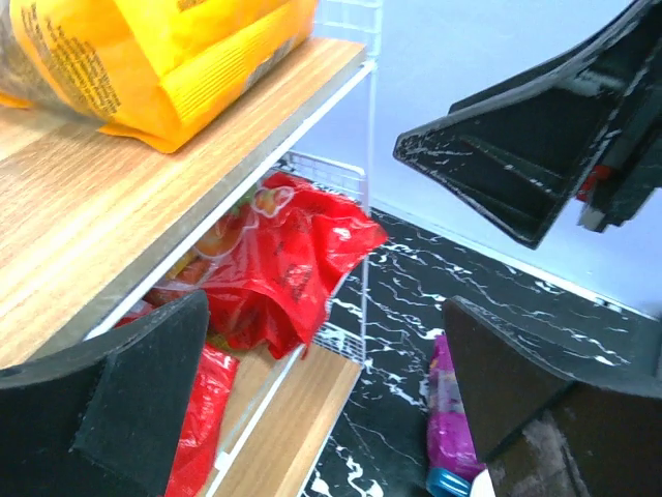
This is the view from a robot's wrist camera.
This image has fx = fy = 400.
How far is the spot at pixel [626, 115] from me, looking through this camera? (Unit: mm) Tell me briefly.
The spot at pixel [626, 115] sits about 138 mm away.
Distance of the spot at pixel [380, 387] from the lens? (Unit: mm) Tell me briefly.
Somewhere near 517 mm.
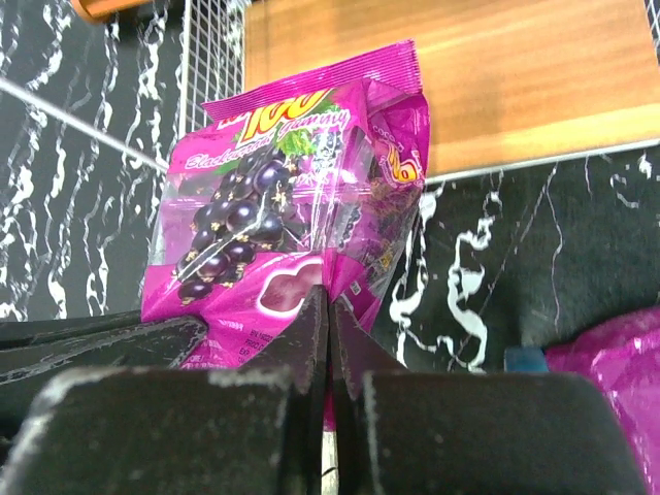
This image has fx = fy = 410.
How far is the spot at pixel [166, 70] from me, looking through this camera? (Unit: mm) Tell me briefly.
The spot at pixel [166, 70] sits about 400 mm away.
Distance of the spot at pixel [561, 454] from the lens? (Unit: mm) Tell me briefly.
Somewhere near 30 mm.
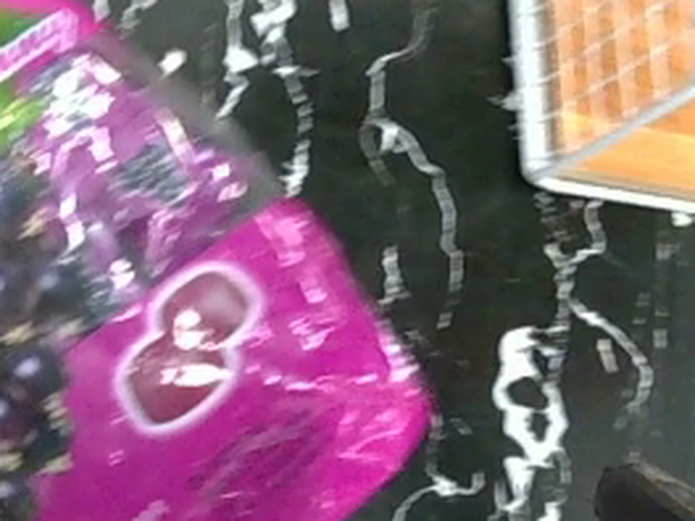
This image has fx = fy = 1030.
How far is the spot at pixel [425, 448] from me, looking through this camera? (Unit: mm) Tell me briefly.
The spot at pixel [425, 448] sits about 302 mm away.
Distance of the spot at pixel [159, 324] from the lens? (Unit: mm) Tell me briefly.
Somewhere near 218 mm.
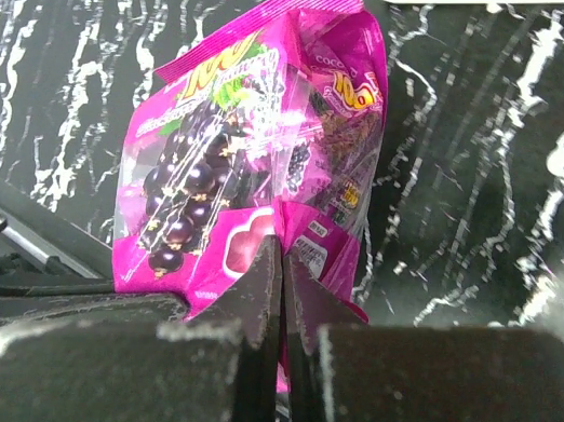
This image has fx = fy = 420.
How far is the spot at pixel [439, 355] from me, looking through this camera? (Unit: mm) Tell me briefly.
The spot at pixel [439, 355] sits about 32 mm away.
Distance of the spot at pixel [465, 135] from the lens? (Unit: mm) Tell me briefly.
Somewhere near 247 mm.
